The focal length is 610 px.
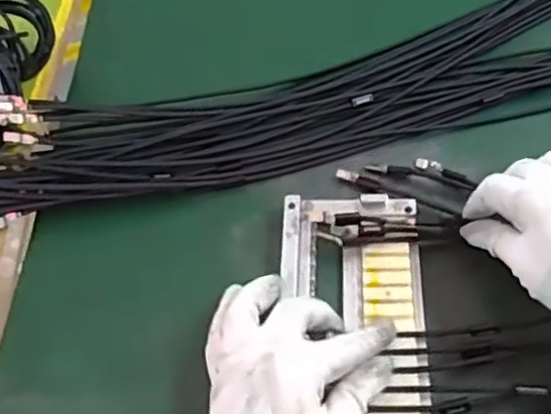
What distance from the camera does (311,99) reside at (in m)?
0.518

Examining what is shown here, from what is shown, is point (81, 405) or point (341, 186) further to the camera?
point (341, 186)

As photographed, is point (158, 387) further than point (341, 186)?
No

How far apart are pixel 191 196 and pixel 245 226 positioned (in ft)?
0.160

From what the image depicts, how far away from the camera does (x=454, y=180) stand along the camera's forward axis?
1.526ft

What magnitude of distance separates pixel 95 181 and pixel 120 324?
116mm

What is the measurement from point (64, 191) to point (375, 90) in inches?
10.46

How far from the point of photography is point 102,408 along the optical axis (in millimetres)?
410

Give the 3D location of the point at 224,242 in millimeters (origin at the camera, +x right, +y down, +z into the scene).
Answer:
(-37, 27, 474)

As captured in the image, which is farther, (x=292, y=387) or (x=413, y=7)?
(x=413, y=7)

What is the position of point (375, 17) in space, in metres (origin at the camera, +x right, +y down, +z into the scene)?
(0.112, -0.208, 0.650)

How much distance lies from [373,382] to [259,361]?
0.071 metres

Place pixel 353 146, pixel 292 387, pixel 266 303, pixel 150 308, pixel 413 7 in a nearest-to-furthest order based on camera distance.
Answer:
pixel 292 387, pixel 266 303, pixel 150 308, pixel 353 146, pixel 413 7

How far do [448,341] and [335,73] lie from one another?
253mm

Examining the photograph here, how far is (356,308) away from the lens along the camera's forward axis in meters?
0.421

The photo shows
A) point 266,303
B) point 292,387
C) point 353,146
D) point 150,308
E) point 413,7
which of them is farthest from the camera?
point 413,7

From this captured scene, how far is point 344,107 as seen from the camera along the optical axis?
511 mm

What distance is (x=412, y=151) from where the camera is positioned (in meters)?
0.491

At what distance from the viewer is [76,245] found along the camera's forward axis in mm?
473

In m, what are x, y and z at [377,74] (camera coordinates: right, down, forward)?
(0.091, -0.117, 0.519)

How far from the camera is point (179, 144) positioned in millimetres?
499

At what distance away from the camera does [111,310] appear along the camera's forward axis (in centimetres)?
45.2

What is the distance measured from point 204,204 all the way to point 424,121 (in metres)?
0.196
